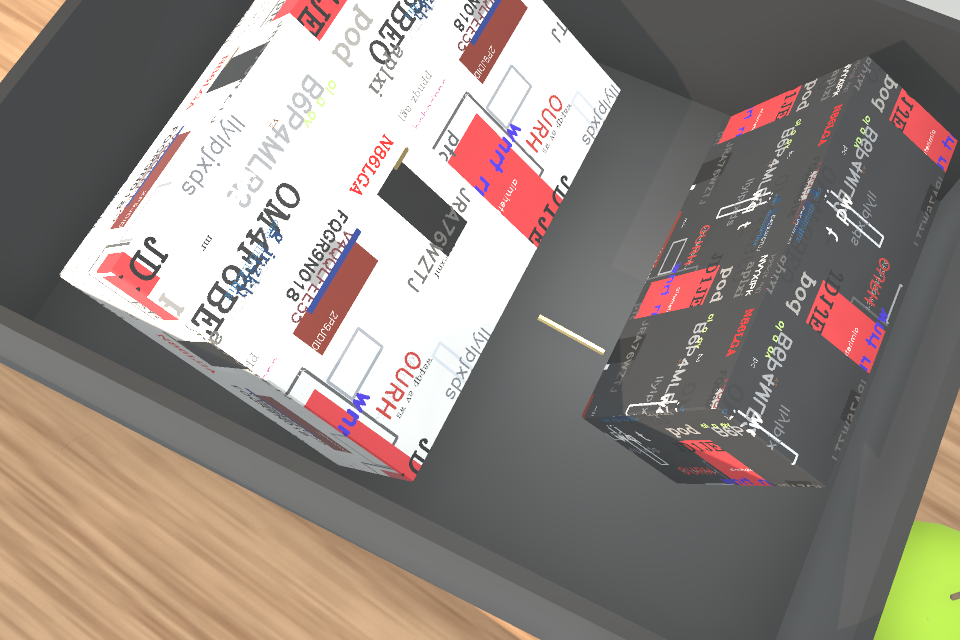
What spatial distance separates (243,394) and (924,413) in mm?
276

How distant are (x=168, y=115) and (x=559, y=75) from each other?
0.215 metres

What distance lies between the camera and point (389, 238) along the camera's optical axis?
44.2 centimetres

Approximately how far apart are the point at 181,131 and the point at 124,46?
109 millimetres

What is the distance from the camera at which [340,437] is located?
438 millimetres

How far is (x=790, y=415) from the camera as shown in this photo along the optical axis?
1.339 feet

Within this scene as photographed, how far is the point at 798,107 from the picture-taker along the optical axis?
1.565 feet

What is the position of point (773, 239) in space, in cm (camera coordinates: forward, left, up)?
(42.8, -12.0, 3.3)

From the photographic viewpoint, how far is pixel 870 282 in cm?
43.6

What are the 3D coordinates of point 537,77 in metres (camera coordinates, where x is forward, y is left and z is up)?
(0.491, -0.027, 0.113)

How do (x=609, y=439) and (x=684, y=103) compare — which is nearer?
(x=609, y=439)

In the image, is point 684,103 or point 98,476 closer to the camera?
point 98,476

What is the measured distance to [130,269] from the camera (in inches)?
14.77

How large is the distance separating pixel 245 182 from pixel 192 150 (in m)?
0.023

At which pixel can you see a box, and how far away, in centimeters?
[776, 285], 41.3 centimeters

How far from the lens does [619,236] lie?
1.788 ft

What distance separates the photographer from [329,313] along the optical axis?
1.393ft

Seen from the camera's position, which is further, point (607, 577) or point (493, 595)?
point (607, 577)
